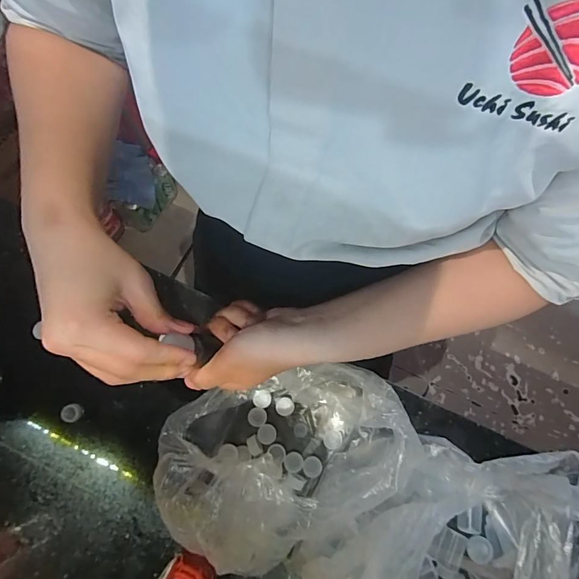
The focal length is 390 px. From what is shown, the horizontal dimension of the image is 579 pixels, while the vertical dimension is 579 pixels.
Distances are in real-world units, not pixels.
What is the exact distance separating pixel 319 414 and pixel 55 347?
381 mm

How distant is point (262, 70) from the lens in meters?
0.225

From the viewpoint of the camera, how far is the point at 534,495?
1.047 ft

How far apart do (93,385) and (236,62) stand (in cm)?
53.5

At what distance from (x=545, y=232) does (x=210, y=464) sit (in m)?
0.382

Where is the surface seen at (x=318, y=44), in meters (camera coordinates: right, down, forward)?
(0.015, -0.121, 0.192)

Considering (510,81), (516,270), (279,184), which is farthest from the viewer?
(516,270)

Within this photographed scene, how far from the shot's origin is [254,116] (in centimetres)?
25.8

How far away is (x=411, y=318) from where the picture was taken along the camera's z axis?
338 millimetres

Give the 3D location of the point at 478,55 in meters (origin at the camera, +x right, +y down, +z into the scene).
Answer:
(0.085, -0.105, 0.171)

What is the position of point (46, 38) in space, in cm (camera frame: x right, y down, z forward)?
(-21.0, -21.9, 35.1)

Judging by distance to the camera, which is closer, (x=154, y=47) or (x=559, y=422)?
(x=154, y=47)

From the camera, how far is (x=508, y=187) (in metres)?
0.228

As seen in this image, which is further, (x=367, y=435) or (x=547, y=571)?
(x=367, y=435)

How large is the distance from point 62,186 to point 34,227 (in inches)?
1.42

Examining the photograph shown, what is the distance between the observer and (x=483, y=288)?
344mm

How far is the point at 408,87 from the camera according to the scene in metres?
0.193

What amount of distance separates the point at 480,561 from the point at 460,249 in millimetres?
402

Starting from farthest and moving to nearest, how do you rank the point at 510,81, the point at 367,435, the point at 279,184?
the point at 367,435 → the point at 279,184 → the point at 510,81

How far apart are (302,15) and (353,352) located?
241 mm

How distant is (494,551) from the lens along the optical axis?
1.596 ft

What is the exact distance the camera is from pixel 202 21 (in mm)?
218
